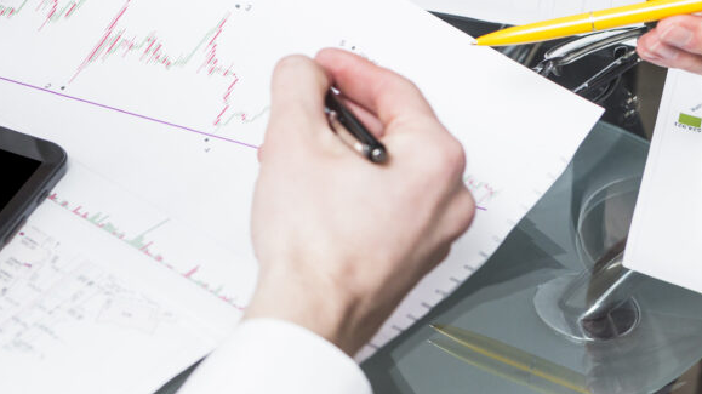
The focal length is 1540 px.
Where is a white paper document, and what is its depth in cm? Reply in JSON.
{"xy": [215, 46], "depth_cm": 71.9}
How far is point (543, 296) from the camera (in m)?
0.696
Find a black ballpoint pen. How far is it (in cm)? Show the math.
Location: (352, 129)
Endpoints: (324, 95), (382, 161)
Span in pixels = √((382 − 324)² + (161 − 95)²) = 88 px
Physical span ≈ 3.6 cm
Distance from the camera = focal length × physical span / span in pixels = 1540 × 3.6 / 88 = 63.0 cm
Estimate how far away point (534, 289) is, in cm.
69.8
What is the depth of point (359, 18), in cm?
70.5
